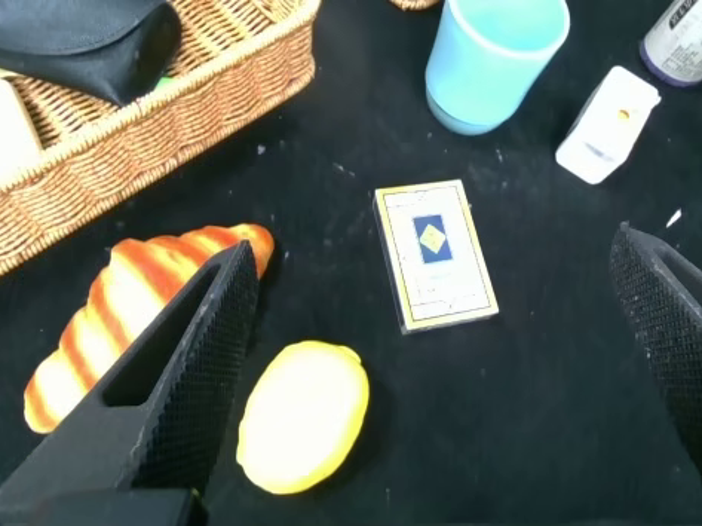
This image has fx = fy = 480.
Query: If objects in the photo were listed from top to bottom, which of the croissant or the lemon would come later?
Result: the lemon
Query: Suppose the camera were aimed squarely at the lemon. Which way, right or left, should it pan to center the croissant?
Result: left
Query: Pushing it away from the image centre, which direction does the croissant go: left or right?
Result: left
Query: Scanning upward from the bottom edge of the image, which of the lemon or the croissant do you hit first?
Result: the lemon
